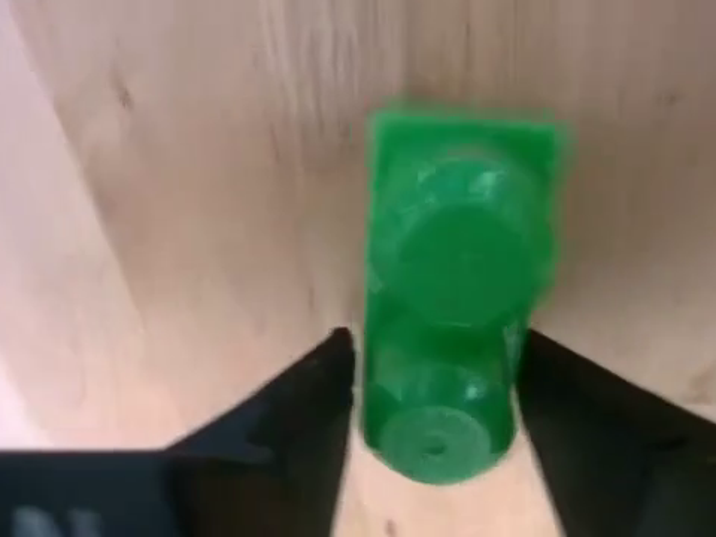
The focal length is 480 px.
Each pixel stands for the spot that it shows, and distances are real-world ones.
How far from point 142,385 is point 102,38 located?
3.33 inches

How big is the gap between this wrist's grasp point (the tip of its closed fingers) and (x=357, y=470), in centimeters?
4.8

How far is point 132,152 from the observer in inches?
4.07

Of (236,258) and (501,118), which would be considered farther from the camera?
(236,258)

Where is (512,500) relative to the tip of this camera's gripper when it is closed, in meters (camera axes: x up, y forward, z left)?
(-0.044, 0.022, -0.025)

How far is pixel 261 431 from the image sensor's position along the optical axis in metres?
0.065

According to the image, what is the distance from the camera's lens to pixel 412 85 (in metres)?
0.088

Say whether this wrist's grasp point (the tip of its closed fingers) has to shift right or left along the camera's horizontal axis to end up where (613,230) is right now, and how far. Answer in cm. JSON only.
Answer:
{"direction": "right", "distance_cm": 3.3}

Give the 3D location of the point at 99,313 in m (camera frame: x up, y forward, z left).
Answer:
(-0.011, 0.124, 0.064)

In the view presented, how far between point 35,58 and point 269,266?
0.197ft

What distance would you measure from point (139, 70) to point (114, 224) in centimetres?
3.5

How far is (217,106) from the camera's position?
96mm

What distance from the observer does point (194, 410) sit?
134 millimetres

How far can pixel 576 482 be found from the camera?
0.076 metres

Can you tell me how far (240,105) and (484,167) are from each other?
51mm

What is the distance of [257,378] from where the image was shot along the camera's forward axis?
12.5 cm

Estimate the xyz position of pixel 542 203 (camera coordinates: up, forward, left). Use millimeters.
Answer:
(10, 73, -29)

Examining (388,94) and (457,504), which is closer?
(388,94)

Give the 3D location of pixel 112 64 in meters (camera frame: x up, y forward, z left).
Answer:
(0.039, 0.096, 0.047)

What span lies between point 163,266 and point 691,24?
0.114 meters

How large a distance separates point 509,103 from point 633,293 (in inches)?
1.90

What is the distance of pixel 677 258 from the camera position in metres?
0.093

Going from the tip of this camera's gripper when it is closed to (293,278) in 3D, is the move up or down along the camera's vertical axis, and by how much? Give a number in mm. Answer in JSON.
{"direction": "up", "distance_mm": 18}

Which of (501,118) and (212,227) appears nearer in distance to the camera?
(501,118)

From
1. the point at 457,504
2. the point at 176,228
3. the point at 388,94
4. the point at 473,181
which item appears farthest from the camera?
the point at 457,504

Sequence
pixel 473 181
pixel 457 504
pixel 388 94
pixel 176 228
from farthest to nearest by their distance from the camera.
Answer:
pixel 457 504
pixel 176 228
pixel 388 94
pixel 473 181

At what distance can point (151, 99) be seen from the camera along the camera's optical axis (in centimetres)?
9.8
